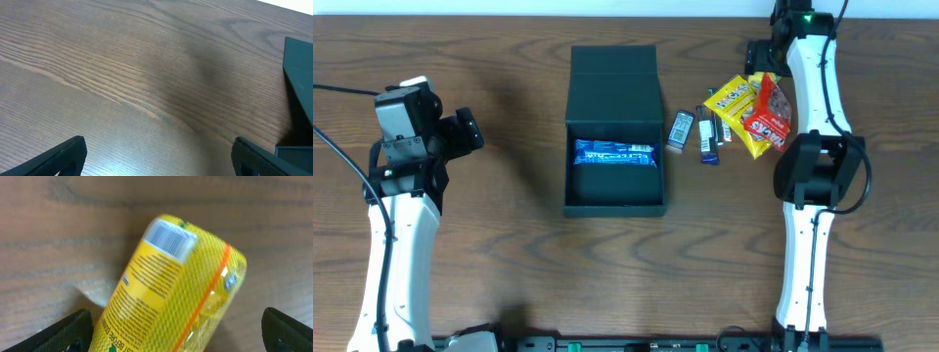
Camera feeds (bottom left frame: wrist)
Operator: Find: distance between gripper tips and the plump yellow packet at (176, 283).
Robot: 2.8 cm.
